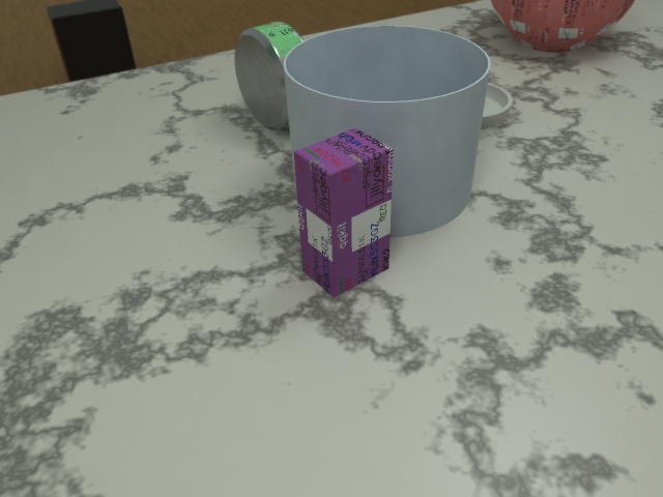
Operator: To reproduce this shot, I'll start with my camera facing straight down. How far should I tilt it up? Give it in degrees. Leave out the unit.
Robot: 52
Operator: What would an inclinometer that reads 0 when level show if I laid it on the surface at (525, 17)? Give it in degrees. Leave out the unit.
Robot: 66
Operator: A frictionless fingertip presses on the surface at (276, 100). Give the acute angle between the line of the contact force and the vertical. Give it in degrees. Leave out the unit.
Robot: 90
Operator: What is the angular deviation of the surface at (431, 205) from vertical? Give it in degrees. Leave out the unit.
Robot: 1
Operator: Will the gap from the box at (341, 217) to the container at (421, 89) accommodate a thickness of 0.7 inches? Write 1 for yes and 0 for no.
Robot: 0
